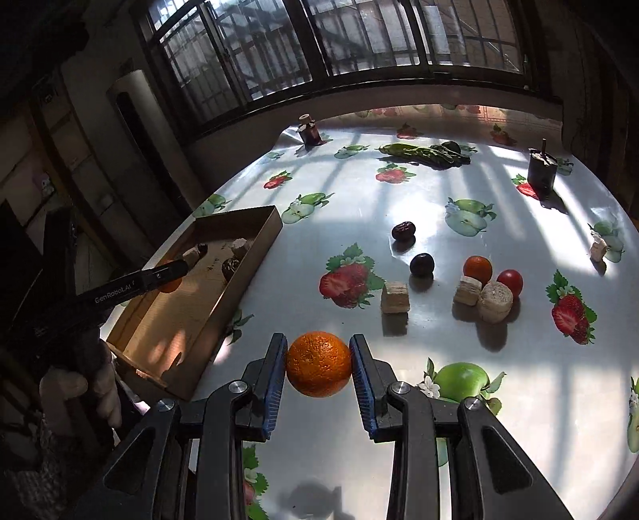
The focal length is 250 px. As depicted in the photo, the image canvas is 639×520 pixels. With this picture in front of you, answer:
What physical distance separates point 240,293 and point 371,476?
246 mm

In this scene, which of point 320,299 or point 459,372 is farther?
point 320,299

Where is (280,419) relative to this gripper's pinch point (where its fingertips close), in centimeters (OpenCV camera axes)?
(-3.2, 8.6, 5.5)

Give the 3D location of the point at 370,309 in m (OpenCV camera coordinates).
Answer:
(0.053, 0.033, 0.236)

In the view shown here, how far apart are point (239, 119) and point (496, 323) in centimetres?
178.4

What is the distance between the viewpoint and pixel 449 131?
489mm

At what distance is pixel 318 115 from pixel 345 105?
0.580 ft

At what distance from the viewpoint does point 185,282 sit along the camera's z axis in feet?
1.179

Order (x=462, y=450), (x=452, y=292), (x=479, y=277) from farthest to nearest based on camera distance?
(x=452, y=292) → (x=479, y=277) → (x=462, y=450)

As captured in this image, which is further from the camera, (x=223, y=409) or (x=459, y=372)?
(x=459, y=372)

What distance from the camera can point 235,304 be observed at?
0.288 m

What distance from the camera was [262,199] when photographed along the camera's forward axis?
1.583 ft

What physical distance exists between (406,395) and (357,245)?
24.4cm

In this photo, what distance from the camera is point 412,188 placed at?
0.357 m

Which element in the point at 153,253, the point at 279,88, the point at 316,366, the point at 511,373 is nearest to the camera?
the point at 316,366

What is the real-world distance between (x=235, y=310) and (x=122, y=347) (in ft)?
0.743

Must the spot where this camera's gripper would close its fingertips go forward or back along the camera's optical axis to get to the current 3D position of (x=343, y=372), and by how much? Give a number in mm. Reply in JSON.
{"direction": "back", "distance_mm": 25}

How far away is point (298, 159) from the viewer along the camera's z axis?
0.595 metres

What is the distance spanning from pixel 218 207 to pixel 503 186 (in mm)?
585

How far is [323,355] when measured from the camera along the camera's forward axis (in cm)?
10.5

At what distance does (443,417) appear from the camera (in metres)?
0.063

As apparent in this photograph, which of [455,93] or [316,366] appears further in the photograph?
[455,93]

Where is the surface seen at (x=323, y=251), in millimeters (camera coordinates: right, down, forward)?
(10, -32, 315)

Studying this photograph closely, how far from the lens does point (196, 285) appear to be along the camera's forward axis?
1.129ft

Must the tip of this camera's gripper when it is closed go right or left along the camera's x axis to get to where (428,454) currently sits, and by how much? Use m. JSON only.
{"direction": "right", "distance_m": 0.028}

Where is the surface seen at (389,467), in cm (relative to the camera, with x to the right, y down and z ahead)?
(5.4, 14.0, 13.3)

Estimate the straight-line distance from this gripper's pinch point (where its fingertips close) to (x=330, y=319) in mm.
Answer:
113
